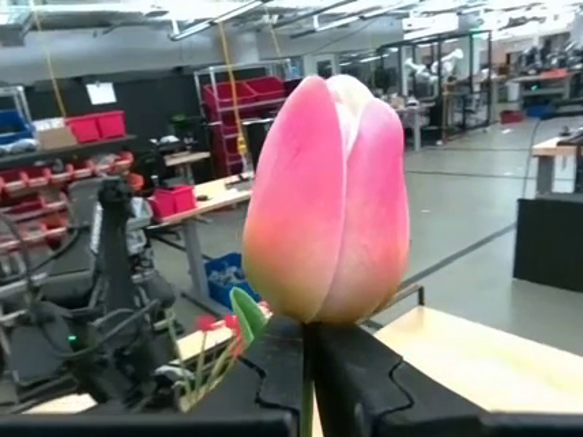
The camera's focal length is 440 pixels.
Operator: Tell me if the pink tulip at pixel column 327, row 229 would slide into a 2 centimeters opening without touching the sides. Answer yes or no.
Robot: No
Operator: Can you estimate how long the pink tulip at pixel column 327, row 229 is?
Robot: 4.9 centimeters
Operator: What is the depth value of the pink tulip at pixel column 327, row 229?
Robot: 8.4 centimeters
